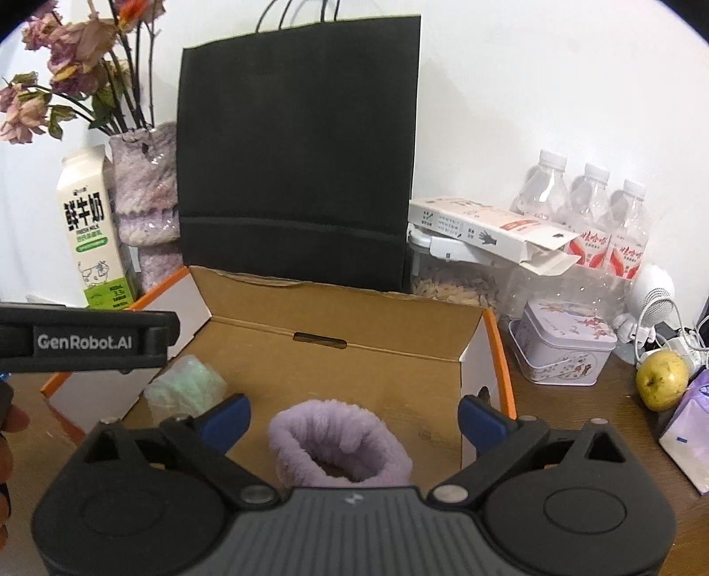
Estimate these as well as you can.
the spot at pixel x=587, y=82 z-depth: 23.7 cm
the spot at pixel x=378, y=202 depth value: 27.1 cm
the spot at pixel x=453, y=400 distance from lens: 28.8 cm
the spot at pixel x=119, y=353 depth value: 10.1 cm
